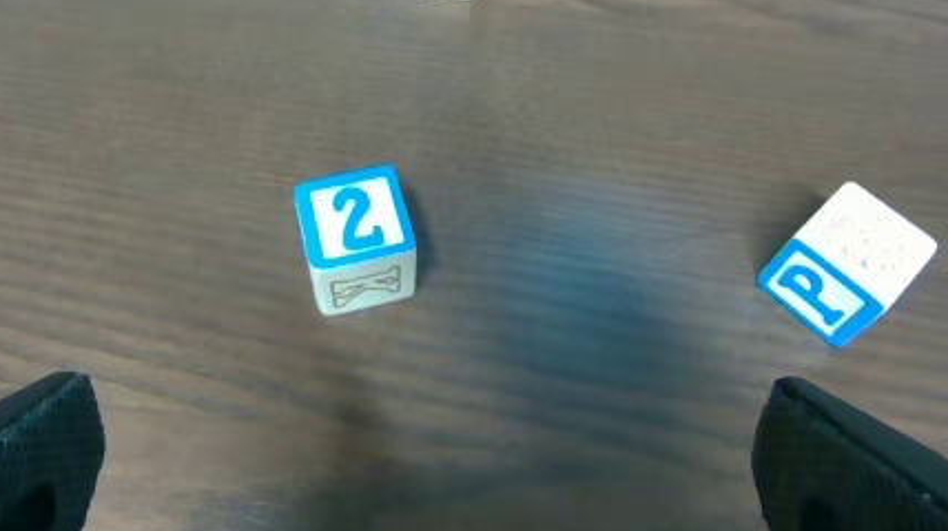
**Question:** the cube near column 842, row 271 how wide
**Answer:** 1.6 inches.

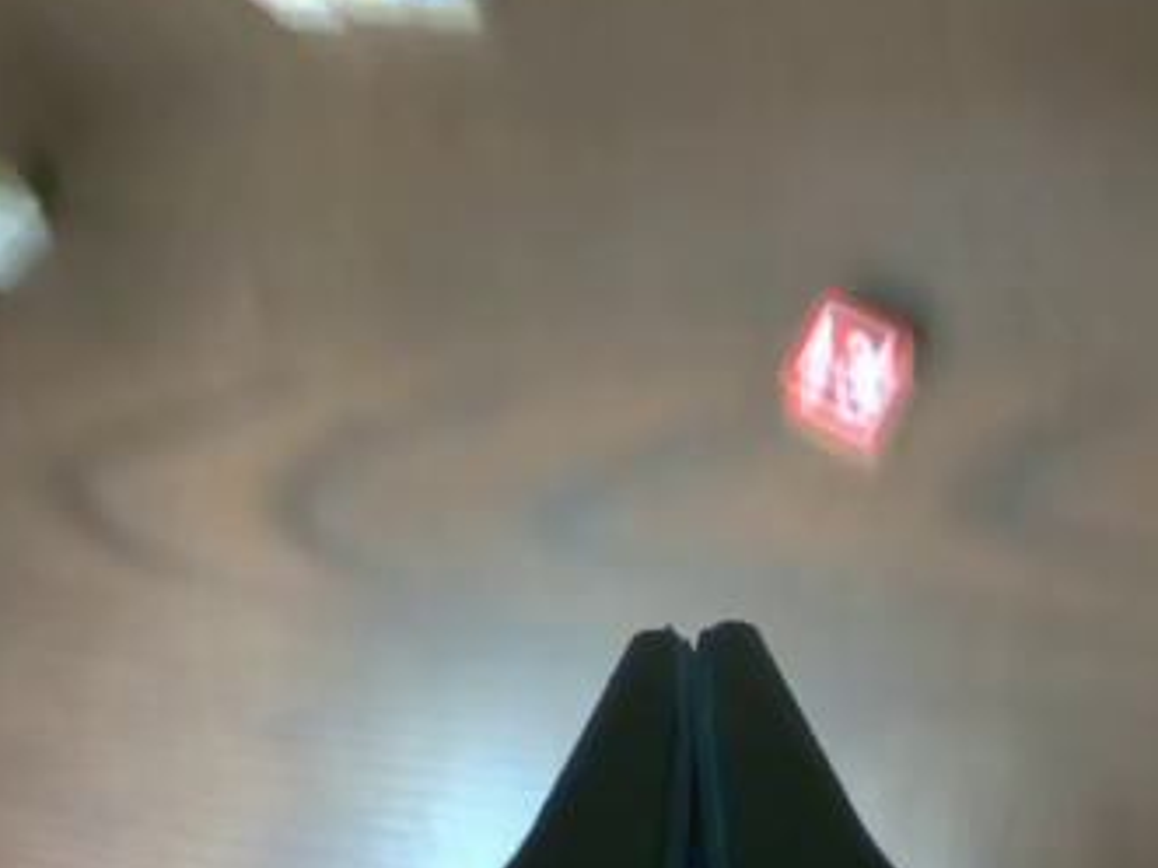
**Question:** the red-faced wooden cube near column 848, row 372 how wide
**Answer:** 1.4 inches.

